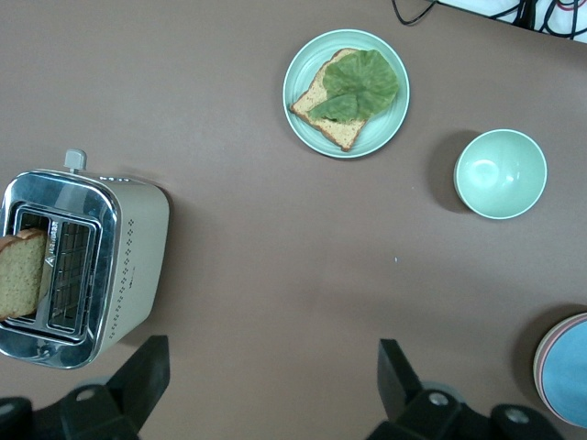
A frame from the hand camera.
How far from the camera would you say the toaster at <83, 266> is? Report lengths in m.
Answer: roughly 0.441 m
How far away does pixel <376, 320> sit from the point where this was shot? Report lengths in m.
Answer: roughly 0.611 m
Please estimate how far the toaster at <83, 266> lies from pixel <246, 250>. Report lengths in m.
Answer: roughly 0.247 m
which of pixel <97, 234> and pixel <567, 344> does the camera see from farther away
Answer: pixel <567, 344>
What depth would a depth sensor at the camera report for pixel <443, 230>? Report lengths in m.
Answer: roughly 0.596 m
What's the depth of pixel <433, 51> in this frame? Report lengths in m.
Answer: roughly 0.573 m
Pixel <376, 320> from pixel <433, 51>, distance? Report lengths in m.
Answer: roughly 0.456 m
What distance separates pixel <567, 344> from pixel <242, 335>? Report lengths in m.
Answer: roughly 0.537 m
